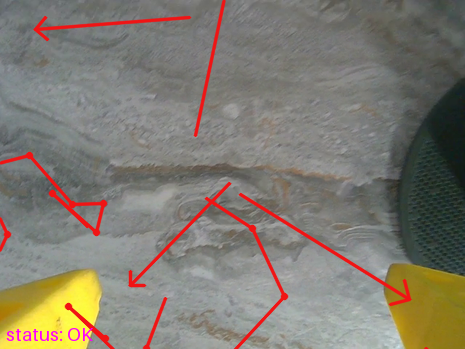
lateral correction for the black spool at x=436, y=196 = right
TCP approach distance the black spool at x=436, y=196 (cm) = 11.4
